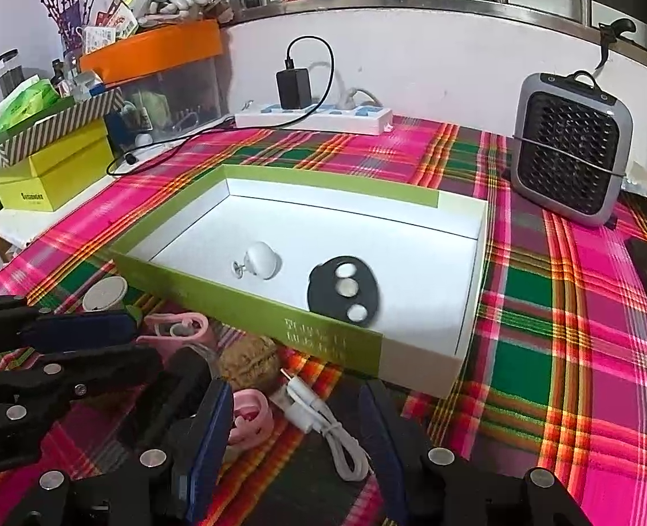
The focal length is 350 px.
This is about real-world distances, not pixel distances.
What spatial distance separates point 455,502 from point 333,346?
0.114 meters

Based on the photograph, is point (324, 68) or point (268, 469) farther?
point (324, 68)

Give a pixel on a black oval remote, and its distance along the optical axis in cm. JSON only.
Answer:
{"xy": [344, 291], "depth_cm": 19.4}

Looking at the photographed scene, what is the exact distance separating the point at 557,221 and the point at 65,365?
38.2cm

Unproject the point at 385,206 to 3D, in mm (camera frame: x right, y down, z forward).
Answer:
(50, -46, 278)

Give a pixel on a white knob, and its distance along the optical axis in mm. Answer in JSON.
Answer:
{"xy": [260, 261], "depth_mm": 226}

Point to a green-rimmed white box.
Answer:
[461, 335]

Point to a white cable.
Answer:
(330,433)

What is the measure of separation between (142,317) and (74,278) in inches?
4.65

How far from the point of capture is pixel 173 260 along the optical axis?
264 millimetres

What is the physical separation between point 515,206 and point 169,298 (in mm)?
318

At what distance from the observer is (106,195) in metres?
0.410

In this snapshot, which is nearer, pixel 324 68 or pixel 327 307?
pixel 327 307

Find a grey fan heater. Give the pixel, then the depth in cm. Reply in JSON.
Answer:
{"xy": [570, 146], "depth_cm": 25.2}

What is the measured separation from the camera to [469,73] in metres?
0.466

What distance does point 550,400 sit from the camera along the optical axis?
5.90 inches

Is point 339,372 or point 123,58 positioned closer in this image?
point 339,372

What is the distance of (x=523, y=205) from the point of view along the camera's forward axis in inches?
12.21

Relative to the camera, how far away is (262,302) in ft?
0.564

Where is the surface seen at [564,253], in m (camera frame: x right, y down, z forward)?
(0.202, -0.014, 0.244)

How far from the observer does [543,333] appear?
0.186 meters

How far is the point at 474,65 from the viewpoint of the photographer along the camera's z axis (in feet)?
1.490

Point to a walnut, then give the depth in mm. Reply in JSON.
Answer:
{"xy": [249, 361], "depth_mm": 159}
